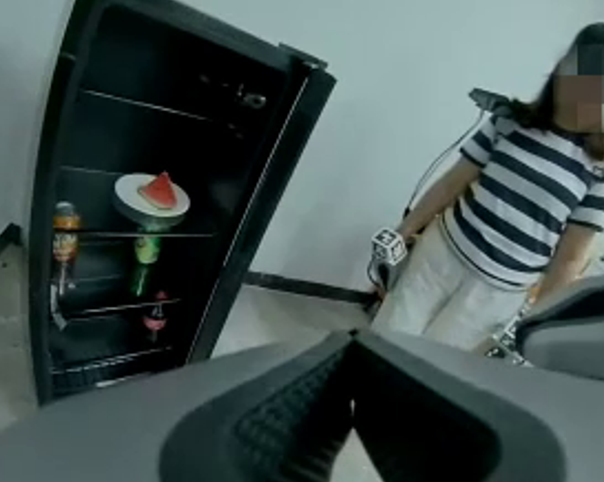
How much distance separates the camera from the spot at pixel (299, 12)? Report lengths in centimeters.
97.9 centimeters.
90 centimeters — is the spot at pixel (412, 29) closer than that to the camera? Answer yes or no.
No.
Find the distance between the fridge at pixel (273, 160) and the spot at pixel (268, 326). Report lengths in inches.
42.2 inches.
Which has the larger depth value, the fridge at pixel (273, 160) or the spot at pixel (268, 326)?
The spot at pixel (268, 326).
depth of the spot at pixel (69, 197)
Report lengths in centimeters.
67.4 centimeters.
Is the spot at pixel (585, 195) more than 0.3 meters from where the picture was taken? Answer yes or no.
Yes.
